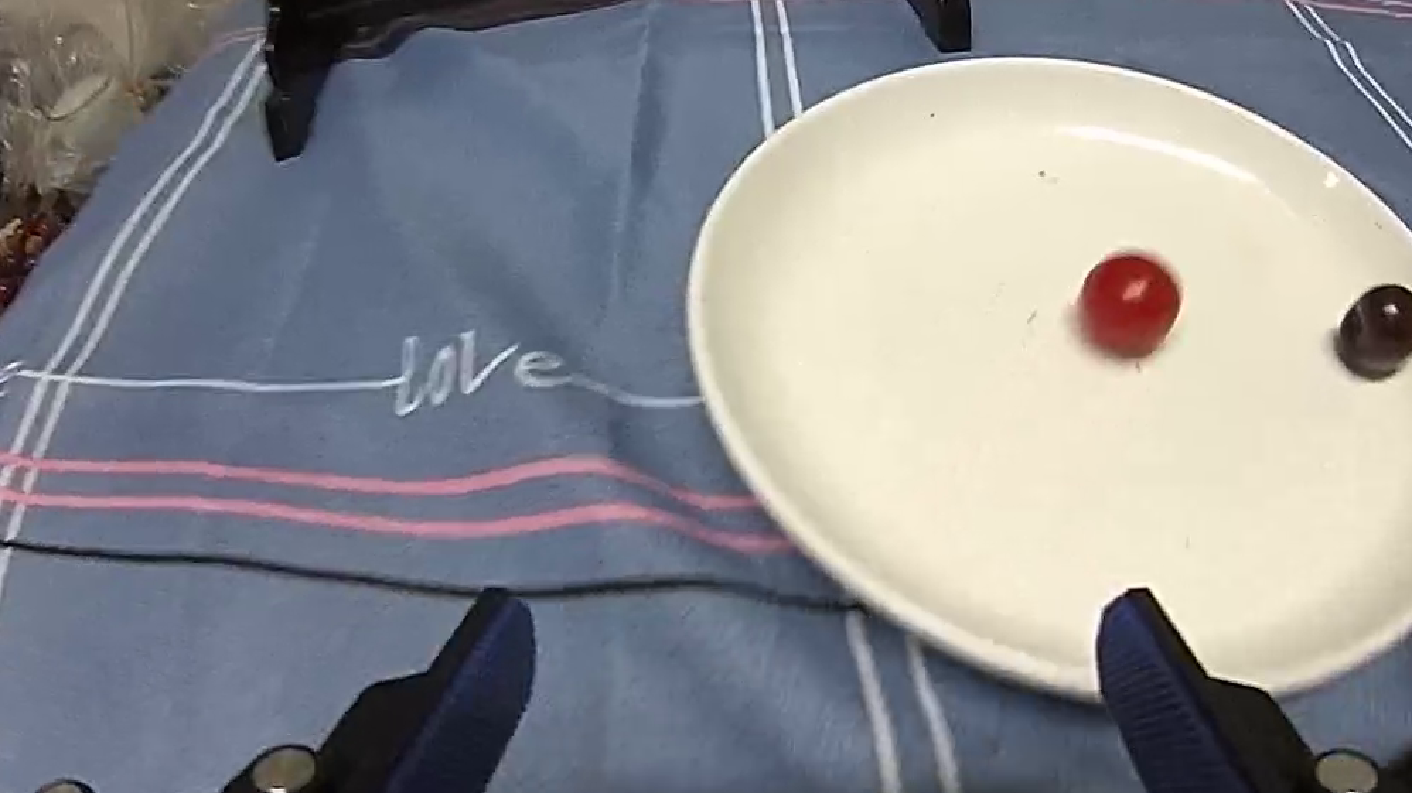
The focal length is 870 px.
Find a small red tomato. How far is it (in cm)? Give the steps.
Pixel: (1131, 301)
Opposite edges: (1105, 350), (1151, 257)
Size in the image = sqrt((1151 - 1105)^2 + (350 - 257)^2) = 104 px
Actual size ≈ 3.1 cm
Depth = focal length * actual size / size in the image = 870 * 3.1 / 104 = 25.9 cm
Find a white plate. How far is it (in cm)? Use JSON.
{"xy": [901, 383], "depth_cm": 25.7}
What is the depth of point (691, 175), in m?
0.33
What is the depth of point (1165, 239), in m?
0.30
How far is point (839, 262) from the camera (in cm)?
28.4
